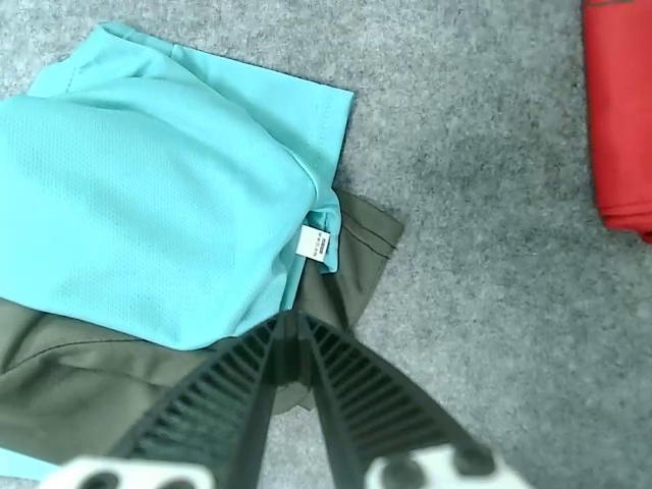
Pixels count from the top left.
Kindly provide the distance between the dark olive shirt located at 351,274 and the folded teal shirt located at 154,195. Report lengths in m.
0.091 m.

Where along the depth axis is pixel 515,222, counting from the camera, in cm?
21.3 cm.

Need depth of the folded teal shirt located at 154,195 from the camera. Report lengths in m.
0.178 m.

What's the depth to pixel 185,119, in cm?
19.4 cm.

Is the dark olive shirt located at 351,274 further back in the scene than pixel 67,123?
Yes.

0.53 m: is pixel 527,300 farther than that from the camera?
No.

